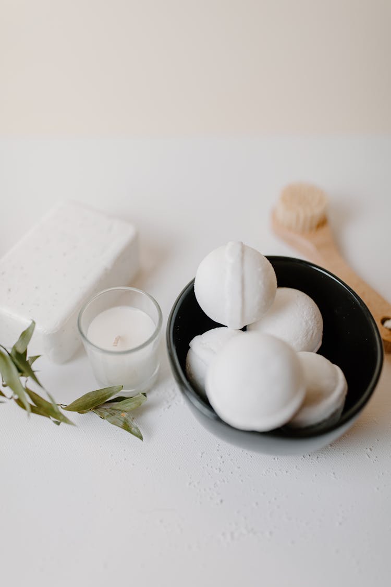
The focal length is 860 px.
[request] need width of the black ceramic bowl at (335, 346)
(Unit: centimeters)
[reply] I'd put it at 14.4 cm.
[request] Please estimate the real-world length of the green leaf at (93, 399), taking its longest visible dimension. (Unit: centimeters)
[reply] 4.5 cm, roughly.
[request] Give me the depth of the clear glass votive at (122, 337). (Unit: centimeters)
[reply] 63.5 cm.
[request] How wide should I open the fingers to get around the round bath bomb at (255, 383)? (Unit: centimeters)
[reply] 6.1 cm, roughly.
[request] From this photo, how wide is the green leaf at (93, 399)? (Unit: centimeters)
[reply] 1.1 cm or so.
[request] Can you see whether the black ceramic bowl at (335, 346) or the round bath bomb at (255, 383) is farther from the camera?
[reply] The black ceramic bowl is farther.
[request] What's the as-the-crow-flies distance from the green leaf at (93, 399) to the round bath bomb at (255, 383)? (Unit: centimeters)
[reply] approx 13.8 cm
